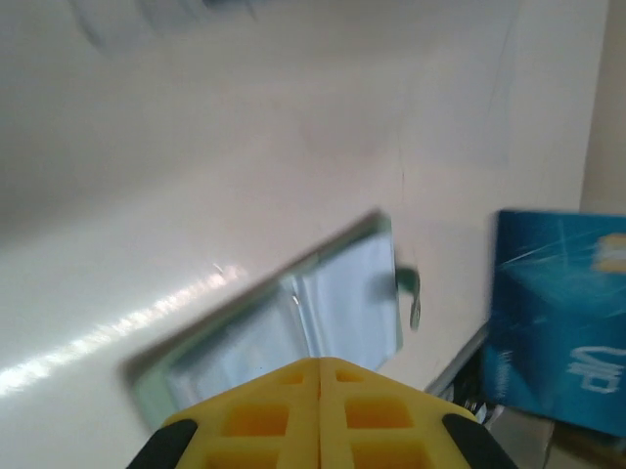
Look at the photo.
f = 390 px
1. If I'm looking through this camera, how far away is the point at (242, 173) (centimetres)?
Roughly 16.1 centimetres from the viewpoint.
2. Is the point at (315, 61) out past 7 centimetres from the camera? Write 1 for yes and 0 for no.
1
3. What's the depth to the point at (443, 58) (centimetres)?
Approximately 24.5 centimetres.
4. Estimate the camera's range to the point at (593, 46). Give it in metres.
0.458 metres from the camera.
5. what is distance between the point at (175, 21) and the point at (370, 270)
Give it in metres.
I'd say 0.165 metres.
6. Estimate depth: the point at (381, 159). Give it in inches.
Depth: 8.8 inches.
